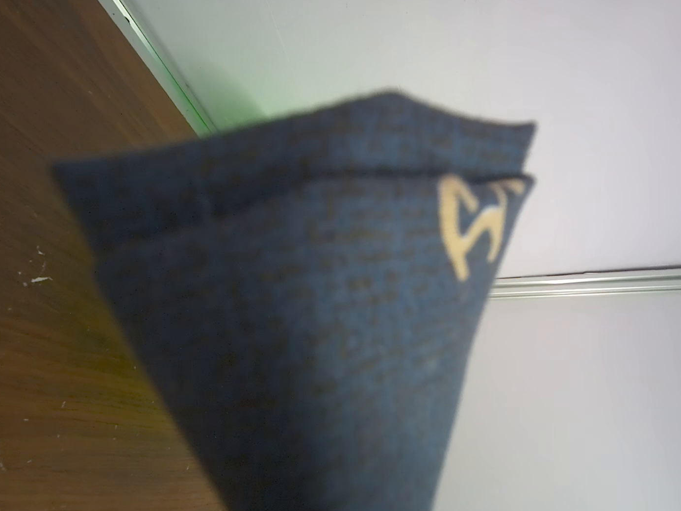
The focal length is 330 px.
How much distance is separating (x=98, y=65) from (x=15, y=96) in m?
0.07

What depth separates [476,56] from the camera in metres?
0.31

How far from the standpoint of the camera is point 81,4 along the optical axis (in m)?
0.24

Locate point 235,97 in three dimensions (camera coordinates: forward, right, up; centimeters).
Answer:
(37.3, -11.4, 16.0)

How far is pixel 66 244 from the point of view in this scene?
21.7cm

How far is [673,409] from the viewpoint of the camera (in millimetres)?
476

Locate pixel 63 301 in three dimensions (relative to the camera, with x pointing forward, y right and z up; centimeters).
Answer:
(21.2, -17.4, -2.8)

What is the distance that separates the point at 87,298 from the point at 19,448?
85mm

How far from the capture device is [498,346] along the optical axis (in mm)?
584

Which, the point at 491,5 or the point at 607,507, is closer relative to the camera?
the point at 491,5

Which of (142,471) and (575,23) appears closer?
(142,471)

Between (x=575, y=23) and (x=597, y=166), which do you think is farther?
(x=597, y=166)

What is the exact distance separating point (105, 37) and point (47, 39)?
0.05 m

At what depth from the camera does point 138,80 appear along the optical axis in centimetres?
28.3

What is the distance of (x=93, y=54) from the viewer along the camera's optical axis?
0.819 feet

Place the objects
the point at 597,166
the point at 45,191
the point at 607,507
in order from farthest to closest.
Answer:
1. the point at 607,507
2. the point at 597,166
3. the point at 45,191

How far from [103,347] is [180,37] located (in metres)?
0.27

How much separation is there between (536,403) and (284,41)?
607 mm

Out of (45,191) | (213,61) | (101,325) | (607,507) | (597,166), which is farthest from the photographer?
(607,507)

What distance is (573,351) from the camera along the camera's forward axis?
0.55 m

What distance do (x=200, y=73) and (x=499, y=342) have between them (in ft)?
1.94

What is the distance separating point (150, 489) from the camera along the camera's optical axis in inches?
10.04

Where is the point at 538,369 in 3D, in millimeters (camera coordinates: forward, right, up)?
(552, 344, -185)
